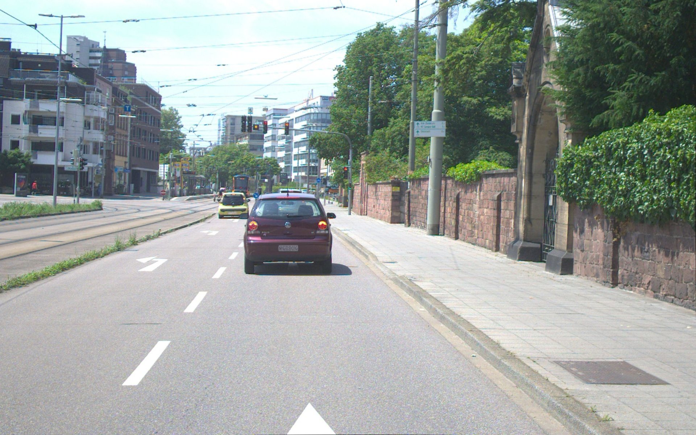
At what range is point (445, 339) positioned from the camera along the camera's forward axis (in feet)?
41.4

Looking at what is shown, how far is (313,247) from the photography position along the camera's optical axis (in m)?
21.6

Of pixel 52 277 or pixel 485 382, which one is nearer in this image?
pixel 485 382

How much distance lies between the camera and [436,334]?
13120 mm

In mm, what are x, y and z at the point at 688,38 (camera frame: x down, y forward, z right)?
(-2518, 18024, 4981)

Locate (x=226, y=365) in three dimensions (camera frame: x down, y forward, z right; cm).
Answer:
(130, 1063, -102)

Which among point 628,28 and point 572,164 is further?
point 572,164

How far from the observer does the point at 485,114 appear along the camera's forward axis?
79.7m

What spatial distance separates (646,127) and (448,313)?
4.65 m

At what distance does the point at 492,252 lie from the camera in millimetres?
28166

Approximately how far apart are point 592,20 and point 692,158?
492cm

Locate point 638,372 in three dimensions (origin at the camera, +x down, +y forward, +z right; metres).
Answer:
(1.28, 10.11, 2.38)

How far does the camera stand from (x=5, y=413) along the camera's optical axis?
27.5 ft

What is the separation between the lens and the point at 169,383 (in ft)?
32.3

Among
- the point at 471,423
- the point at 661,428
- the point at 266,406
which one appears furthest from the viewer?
the point at 266,406

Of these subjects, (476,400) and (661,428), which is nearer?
(661,428)

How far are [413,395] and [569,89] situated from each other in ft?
42.6

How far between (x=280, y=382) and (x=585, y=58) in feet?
38.1

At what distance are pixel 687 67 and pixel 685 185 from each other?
11.7 ft

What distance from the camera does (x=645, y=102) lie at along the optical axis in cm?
1819

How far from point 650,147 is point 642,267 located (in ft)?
7.45

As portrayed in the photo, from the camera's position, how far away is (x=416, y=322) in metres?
14.2

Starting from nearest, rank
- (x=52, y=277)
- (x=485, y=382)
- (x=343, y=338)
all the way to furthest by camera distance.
(x=485, y=382)
(x=343, y=338)
(x=52, y=277)
